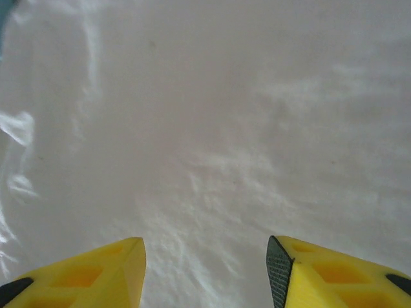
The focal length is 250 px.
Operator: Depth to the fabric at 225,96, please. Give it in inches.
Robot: Around 7.3 in.
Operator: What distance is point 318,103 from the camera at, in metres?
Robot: Maybe 0.152 m.
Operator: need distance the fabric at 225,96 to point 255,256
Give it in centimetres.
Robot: Looks like 11.4 cm.
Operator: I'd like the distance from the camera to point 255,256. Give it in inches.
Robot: Depth: 6.7 in.
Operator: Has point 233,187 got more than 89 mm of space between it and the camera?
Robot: Yes.
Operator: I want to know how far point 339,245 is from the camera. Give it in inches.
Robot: 5.7 in or so.
